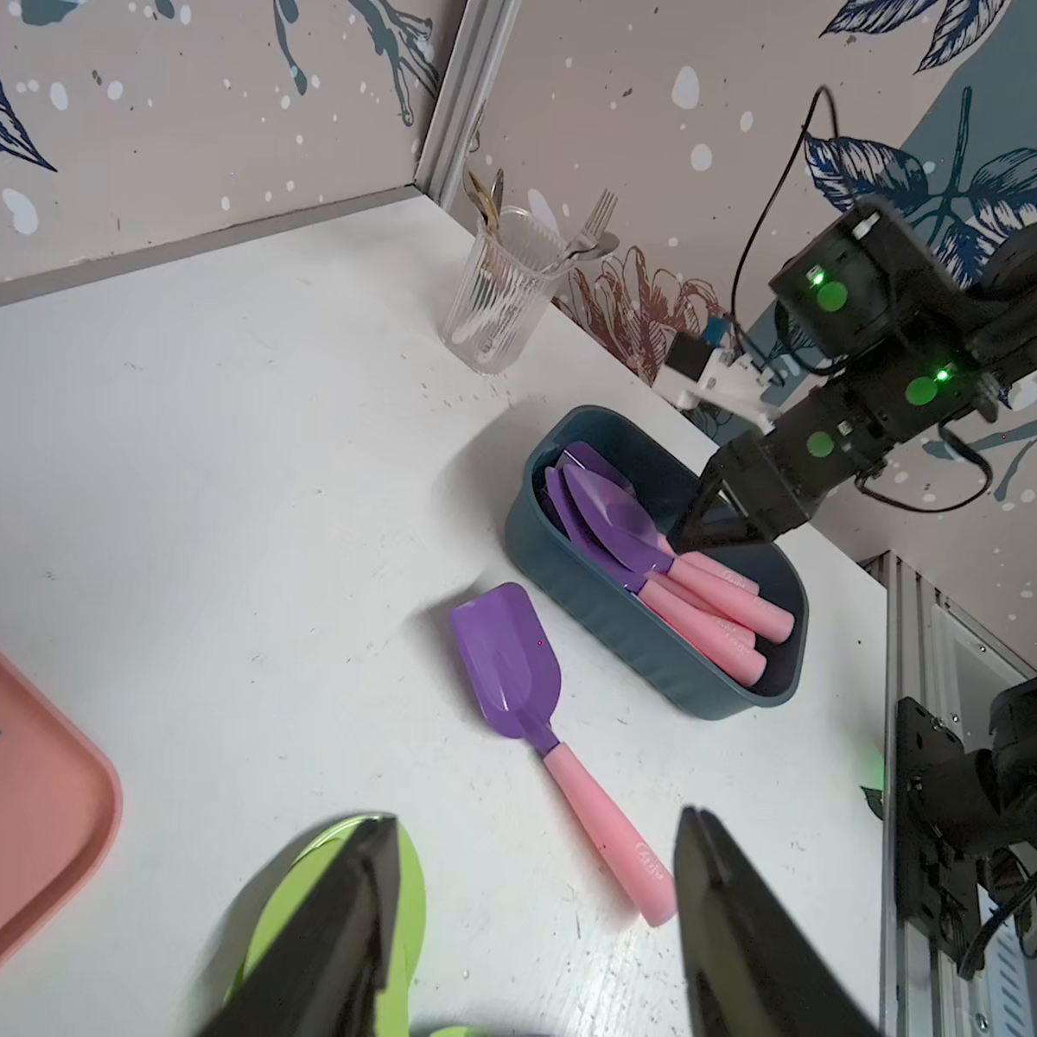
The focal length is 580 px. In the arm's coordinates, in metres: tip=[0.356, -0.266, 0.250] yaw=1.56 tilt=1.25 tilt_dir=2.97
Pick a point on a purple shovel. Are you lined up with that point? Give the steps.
Purple shovel: pixel (506, 653)
Where the gripper would land, going straight down: (311, 988)
Gap right in the picture ≈ 0.076 m
Gap up in the picture ≈ 0.158 m
Picture right, in the arm's axes = (cos(yaw), sin(yaw)) = (cos(1.56), sin(1.56)) = (0.011, 1.000)
Picture up, in the arm's axes = (-sin(yaw), cos(yaw)) = (-1.000, 0.011)
Move = gap right × picture right + gap up × picture up = 0.076 × (0.011, 1.000) + 0.158 × (-1.000, 0.011) = (-0.157, 0.078) m
Target = tip + move = (0.356, -0.266) + (-0.157, 0.078) = (0.199, -0.188) m
Distance to move = √((-0.157)² + 0.078²) = 0.175 m
Lined up (within 0.02 m)? 0.175 ≥ 0.02, so no
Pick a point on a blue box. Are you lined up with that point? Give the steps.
Blue box: pixel (604, 607)
Where the gripper would land, going straight down: (311, 988)
Gap right in the picture ≈ 0.140 m
Gap up in the picture ≈ 0.197 m
Picture right, in the arm's axes = (cos(yaw), sin(yaw)) = (cos(1.56), sin(1.56)) = (0.011, 1.000)
Picture up, in the arm's axes = (-sin(yaw), cos(yaw)) = (-1.000, 0.011)
Move = gap right × picture right + gap up × picture up = 0.140 × (0.011, 1.000) + 0.197 × (-1.000, 0.011) = (-0.195, 0.142) m
Target = tip + move = (0.356, -0.266) + (-0.195, 0.142) = (0.161, -0.124) m
Distance to move = √((-0.195)² + 0.142²) = 0.241 m
Lined up (within 0.02 m)? 0.241 ≥ 0.02, so no
